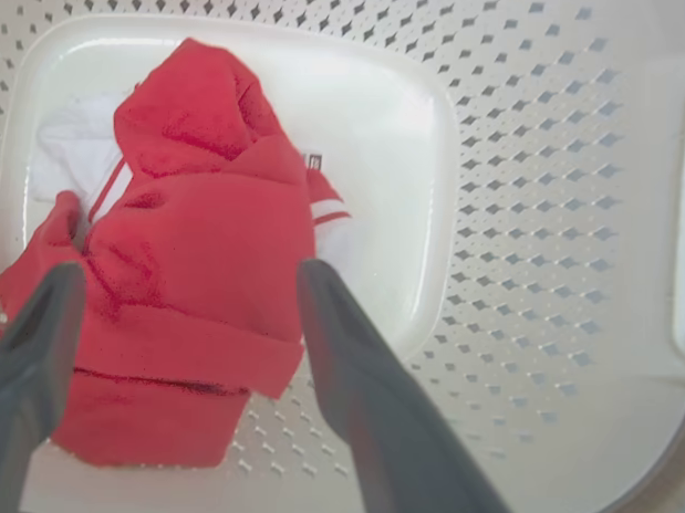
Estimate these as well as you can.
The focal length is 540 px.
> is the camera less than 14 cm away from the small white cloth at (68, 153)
No
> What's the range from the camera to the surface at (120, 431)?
~19.5 cm
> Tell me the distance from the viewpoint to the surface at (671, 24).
~23.3 cm
